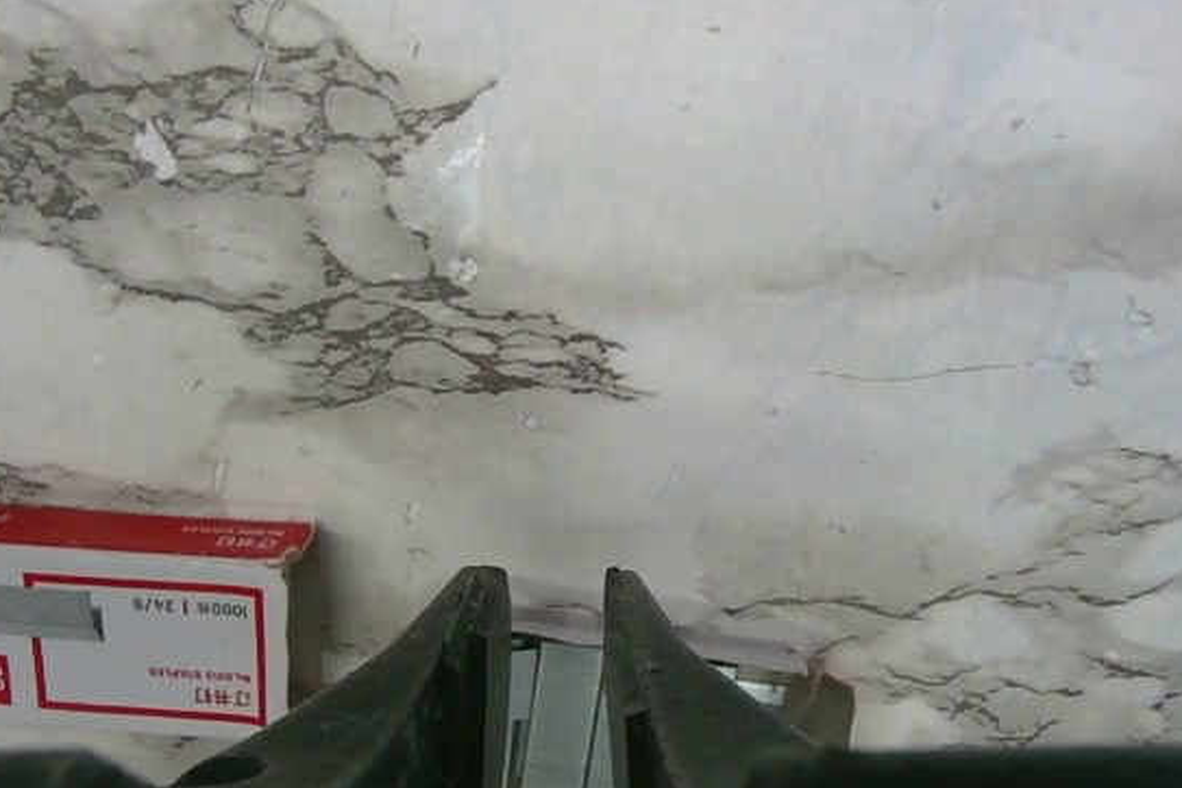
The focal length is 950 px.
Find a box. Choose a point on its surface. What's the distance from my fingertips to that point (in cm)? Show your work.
Where the fingertips would meet: pixel (553, 589), depth: about 14.9 cm
Box: pixel (96, 617), depth: about 16.6 cm
Forward = object depth - fingertip depth = 16.6 - 14.9 = 1.7 cm
Right of the fingertips: about -8.1 cm
Down from the fingertips: about 0.7 cm
Straight-line distance = sqrt(forward^2 + right^2 + down^2) = sqrt(1.7^2 + (-8.1)^2 + 0.7^2) = 8.3 cm
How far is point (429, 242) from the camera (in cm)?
16.3
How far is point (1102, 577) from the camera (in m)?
0.181
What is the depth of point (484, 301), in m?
0.166
